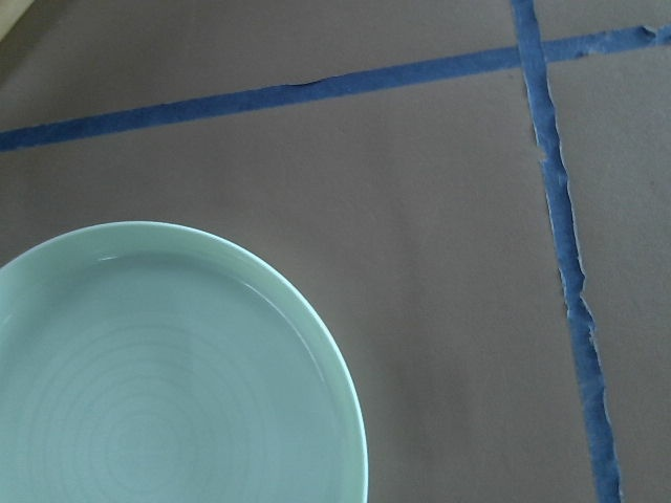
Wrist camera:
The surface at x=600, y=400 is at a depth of 185 millimetres.
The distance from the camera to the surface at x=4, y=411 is 205 millimetres.
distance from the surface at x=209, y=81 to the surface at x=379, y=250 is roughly 108 millimetres
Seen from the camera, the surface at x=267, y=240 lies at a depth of 206 millimetres.
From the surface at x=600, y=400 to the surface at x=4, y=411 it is 242 millimetres.
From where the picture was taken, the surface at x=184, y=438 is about 197 millimetres away.
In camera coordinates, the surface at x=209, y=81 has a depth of 219 millimetres.
